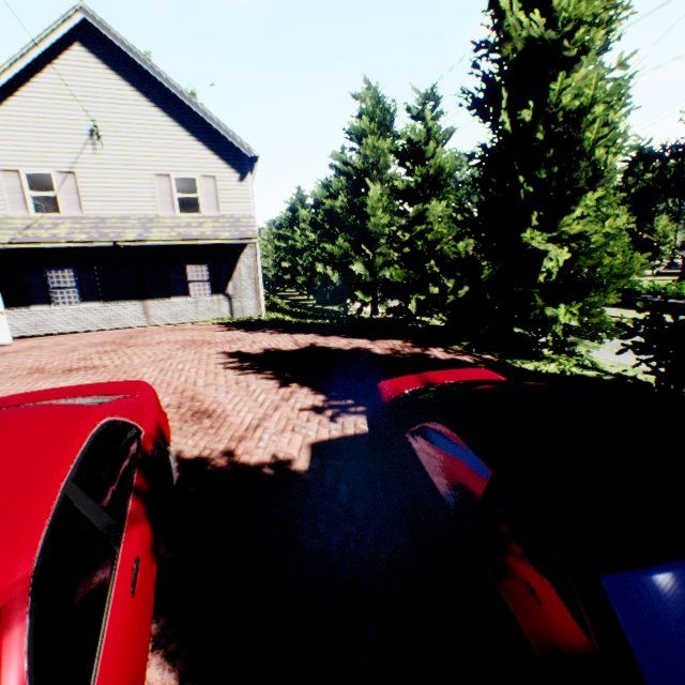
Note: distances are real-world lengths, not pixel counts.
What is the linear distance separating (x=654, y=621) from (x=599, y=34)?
10106mm

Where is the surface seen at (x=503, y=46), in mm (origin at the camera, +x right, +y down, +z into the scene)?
(3522, -6470, 7488)

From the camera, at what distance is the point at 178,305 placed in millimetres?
14945

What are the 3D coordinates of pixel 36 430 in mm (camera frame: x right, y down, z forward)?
(-2079, 601, 2330)

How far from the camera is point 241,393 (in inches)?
239

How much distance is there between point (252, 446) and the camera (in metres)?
4.70

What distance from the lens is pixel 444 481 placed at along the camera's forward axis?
2.62 m

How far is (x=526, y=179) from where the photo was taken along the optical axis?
27.0 feet

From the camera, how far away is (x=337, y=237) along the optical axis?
2459 cm

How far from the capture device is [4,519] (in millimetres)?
1724

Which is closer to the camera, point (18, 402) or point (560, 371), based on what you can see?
point (18, 402)

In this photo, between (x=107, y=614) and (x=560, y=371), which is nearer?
(x=107, y=614)

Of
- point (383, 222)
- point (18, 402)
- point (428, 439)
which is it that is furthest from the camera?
point (383, 222)

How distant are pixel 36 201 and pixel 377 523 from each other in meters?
22.1

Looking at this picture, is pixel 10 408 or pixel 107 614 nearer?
pixel 107 614

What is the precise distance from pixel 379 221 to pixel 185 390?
14.5m

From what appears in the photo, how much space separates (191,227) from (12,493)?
1391 centimetres

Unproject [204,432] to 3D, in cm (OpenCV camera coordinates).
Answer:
(-197, 130, 492)

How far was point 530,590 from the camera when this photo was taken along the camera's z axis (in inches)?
72.5

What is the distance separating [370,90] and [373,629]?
21404mm

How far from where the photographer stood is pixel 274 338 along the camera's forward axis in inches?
404

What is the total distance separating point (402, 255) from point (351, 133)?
28.7 ft

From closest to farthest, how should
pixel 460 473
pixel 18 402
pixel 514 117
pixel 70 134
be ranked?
1. pixel 460 473
2. pixel 18 402
3. pixel 514 117
4. pixel 70 134
